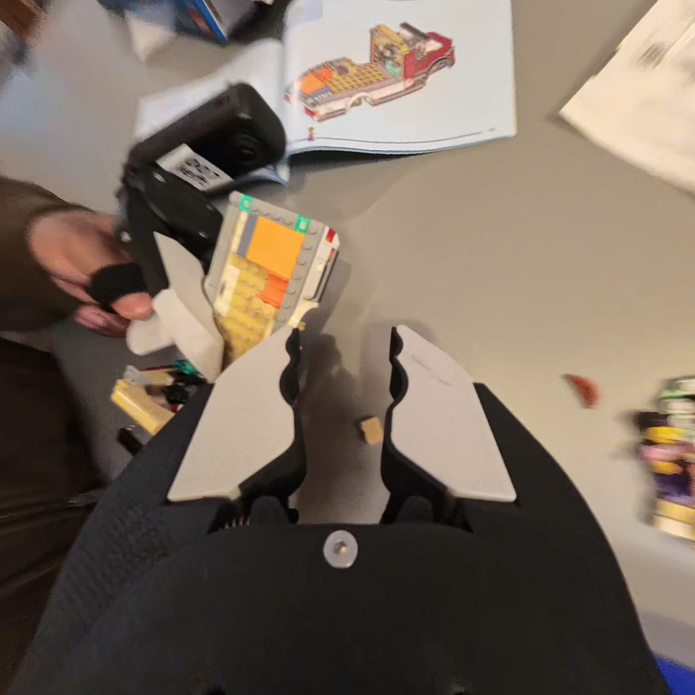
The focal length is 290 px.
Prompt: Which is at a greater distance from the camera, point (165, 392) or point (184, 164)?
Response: point (184, 164)

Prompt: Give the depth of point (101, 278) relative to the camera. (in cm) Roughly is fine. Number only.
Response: 17

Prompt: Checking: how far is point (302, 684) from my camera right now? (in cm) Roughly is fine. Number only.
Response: 4

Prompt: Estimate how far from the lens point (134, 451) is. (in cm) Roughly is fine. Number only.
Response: 16

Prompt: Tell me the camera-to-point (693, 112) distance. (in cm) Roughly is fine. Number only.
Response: 16

